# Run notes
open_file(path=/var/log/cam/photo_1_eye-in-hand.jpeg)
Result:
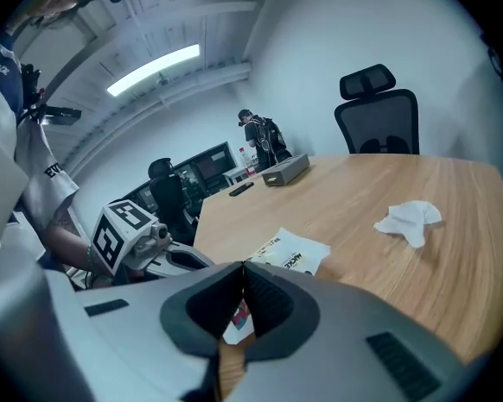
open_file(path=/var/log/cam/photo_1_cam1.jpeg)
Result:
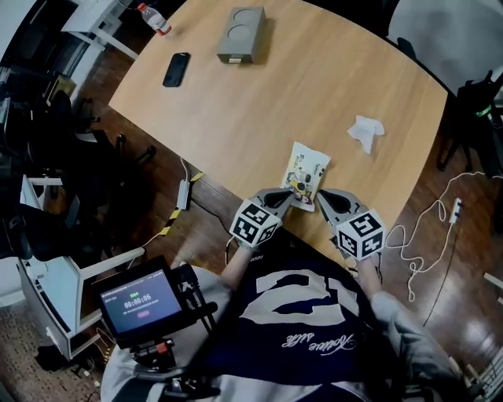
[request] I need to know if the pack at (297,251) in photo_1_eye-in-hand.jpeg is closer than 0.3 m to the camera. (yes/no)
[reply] yes
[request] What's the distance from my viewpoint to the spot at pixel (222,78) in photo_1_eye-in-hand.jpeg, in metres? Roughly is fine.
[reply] 1.9
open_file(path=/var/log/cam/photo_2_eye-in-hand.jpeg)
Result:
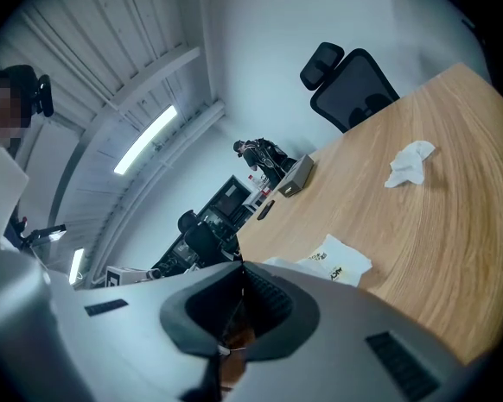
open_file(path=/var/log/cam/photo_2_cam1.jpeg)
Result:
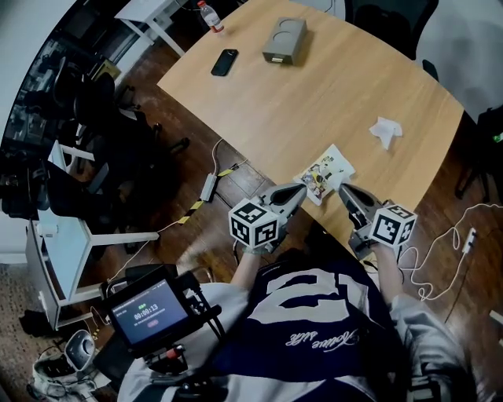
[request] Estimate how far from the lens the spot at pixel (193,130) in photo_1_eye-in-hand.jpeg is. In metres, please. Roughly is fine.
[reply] 2.5
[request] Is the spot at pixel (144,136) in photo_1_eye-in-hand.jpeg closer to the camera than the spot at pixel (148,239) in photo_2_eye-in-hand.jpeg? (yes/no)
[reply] yes
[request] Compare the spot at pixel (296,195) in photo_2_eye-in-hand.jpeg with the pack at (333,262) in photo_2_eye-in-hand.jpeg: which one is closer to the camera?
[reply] pack at (333,262) in photo_2_eye-in-hand.jpeg
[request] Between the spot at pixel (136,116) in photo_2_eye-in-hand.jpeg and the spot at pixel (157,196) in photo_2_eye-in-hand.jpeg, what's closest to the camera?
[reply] spot at pixel (136,116) in photo_2_eye-in-hand.jpeg
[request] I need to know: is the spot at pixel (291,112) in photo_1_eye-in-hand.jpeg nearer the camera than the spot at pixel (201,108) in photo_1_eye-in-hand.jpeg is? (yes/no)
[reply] yes
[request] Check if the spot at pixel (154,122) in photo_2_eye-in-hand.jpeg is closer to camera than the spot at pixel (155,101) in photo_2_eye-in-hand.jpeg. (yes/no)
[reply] yes
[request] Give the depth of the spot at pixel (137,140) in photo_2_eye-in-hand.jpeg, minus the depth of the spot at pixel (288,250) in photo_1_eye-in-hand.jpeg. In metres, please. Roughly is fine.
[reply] 1.1
